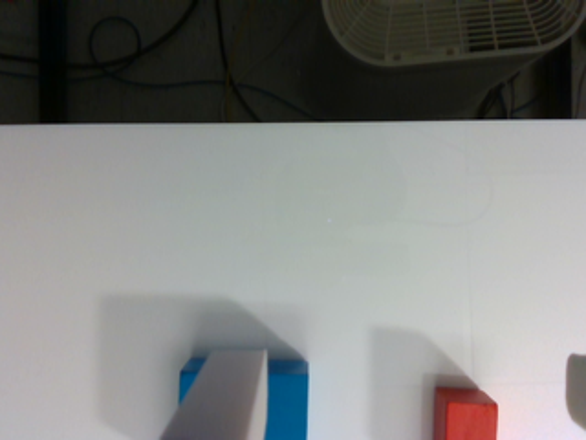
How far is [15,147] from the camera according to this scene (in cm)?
33.1

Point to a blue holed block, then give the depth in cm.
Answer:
[290,400], 30.4 cm

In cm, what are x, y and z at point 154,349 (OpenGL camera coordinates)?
(-8.2, -7.7, -33.3)

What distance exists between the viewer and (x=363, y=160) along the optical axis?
331 millimetres

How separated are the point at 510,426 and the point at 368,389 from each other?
86 mm

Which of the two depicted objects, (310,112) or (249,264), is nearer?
(249,264)

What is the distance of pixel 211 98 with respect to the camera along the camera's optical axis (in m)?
1.28

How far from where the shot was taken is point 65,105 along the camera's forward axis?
1278mm

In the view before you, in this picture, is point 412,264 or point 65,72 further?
point 65,72

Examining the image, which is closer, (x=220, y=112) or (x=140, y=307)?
(x=140, y=307)

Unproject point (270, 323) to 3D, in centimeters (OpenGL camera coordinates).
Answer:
(-1.4, -6.2, -33.3)

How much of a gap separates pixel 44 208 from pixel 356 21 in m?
0.63

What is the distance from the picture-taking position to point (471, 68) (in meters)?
0.89

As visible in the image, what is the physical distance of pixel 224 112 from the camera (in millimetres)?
1283

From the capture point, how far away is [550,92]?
1282 mm

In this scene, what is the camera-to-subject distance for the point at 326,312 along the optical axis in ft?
1.09

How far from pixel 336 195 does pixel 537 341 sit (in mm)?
146

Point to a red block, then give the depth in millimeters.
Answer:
(466, 415), 305 millimeters

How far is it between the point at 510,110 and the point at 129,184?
1144mm
